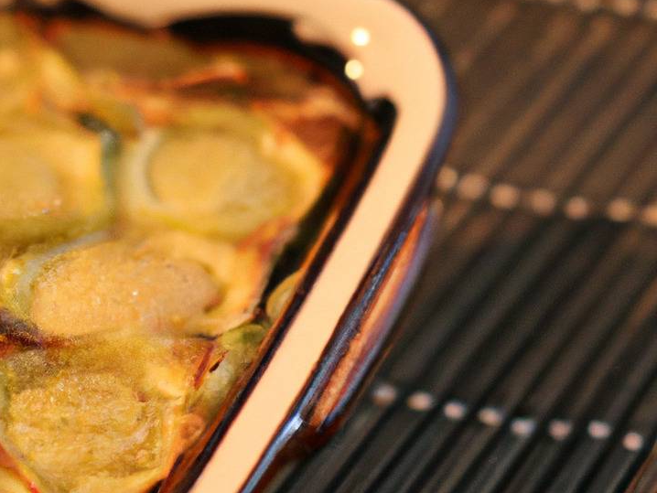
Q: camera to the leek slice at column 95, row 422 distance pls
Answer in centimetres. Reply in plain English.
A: It's about 29.6 centimeters away.
